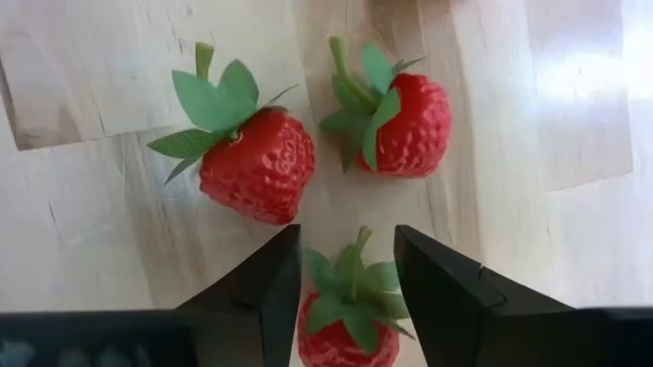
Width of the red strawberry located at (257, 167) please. 2.5cm.
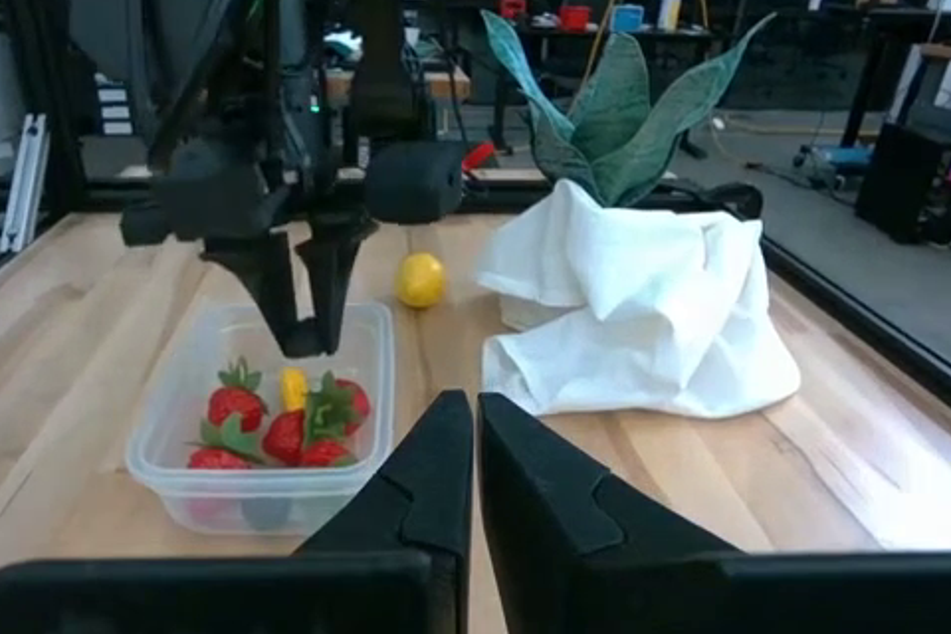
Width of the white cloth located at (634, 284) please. 12.5cm.
